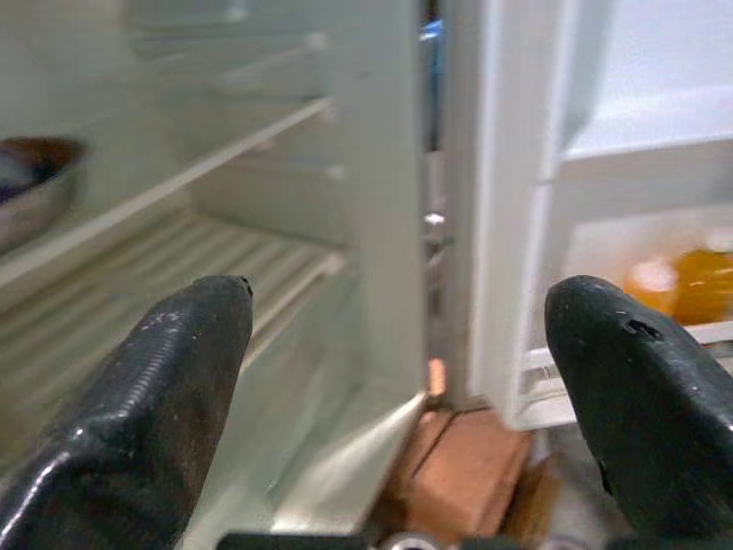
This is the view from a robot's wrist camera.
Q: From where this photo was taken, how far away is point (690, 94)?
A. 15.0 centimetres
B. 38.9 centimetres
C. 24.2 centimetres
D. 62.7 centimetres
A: B
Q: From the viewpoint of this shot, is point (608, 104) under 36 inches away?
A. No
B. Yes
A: B
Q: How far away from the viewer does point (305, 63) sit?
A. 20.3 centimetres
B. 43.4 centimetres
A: B
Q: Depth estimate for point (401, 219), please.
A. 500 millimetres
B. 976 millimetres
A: A
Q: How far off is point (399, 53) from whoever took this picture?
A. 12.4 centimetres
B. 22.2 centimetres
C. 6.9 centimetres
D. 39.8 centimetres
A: D
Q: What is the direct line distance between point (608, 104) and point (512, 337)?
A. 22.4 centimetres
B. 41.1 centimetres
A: A
